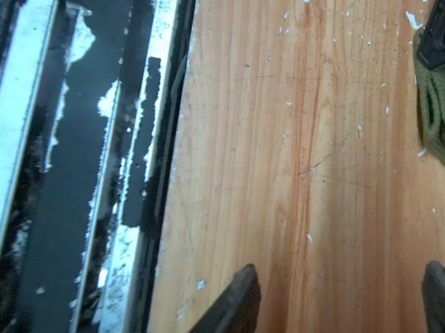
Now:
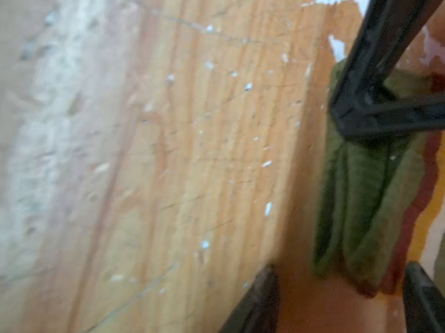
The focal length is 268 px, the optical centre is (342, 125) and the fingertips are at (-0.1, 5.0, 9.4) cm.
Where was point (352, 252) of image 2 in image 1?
[441, 136]
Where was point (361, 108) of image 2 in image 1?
[439, 47]
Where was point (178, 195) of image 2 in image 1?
[344, 100]
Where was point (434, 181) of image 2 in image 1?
out of view
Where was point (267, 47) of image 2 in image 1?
[375, 21]
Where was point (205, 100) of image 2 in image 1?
[350, 51]
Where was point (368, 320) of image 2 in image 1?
out of view
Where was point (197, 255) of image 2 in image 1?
[356, 133]
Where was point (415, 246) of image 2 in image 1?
out of view
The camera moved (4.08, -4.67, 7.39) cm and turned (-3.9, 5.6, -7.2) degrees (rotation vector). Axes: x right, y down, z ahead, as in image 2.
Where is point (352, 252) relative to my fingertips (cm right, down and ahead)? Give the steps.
Same point in image 1: (441, 136)
Lens distortion: small
Without the rotation = (441, 136) rotated by (3.9, -5.6, 7.2) degrees = (411, 128)
Shift in y = 128 - 252 = -124 px
Pixels from centre = 128 - 125 = 3 px
Depth = (focal length * move down - pixels from centre * move ahead) / shift = (268 * (-4.67) - 3 * 7.39) / (-124) = (-1251.56 - 22.17) / (-124) = -1273.73 / (-124) = 10.3 cm
Right of the camera ~ 0.4 cm
Down from the camera ~ 4.6 cm
From the fingertips = (right, down, depth) - fingertips = (0.4, 4.6, 10.3) - (-0.1, 5.0, 9.4) = (0.5, -0.4, 0.9) cm
Would closing now pinch that exact spot? maybe
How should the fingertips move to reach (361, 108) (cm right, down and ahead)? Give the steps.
Same point in image 1: (439, 47)
Lens distortion: small, but non-square pixels can throw off triangulation
Depth ~ 8.9 cm
Right of the camera = (x - centre x) * depth / focal length = (361 - 342) * 8.9 / 268 = 0.6 cm
Down from the camera = (y - centre y) * depth / focal length = (108 - 125) * 8.9 / 268 = -0.6 cm
From the fingertips = (right, down, depth) - fingertips = (0.6, -0.6, 8.9) - (-0.1, 5.0, 9.4) = (0.7, -5.6, -0.5) cm
Would closing now pinch that exact spot? no
